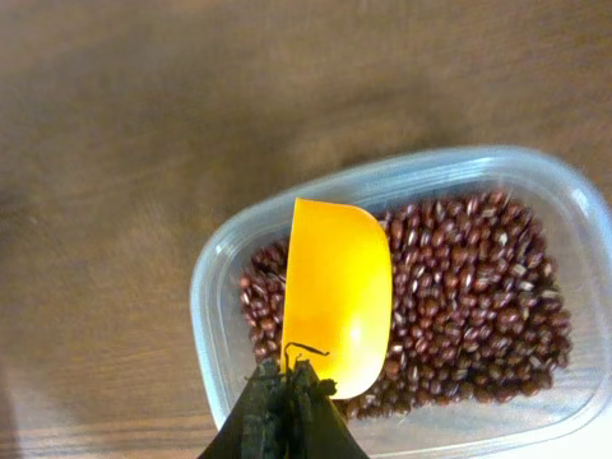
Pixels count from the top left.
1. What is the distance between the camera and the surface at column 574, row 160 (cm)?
The camera is 21.7 centimetres from the surface at column 574, row 160.
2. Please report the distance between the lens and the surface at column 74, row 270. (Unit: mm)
Approximately 260 millimetres.
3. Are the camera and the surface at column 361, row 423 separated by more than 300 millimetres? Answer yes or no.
no
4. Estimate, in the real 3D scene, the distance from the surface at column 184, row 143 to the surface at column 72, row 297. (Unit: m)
Just about 0.123 metres.
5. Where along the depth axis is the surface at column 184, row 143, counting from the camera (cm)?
About 25.2 centimetres from the camera.
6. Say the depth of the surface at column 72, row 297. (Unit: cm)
I'd say 25.9 centimetres.
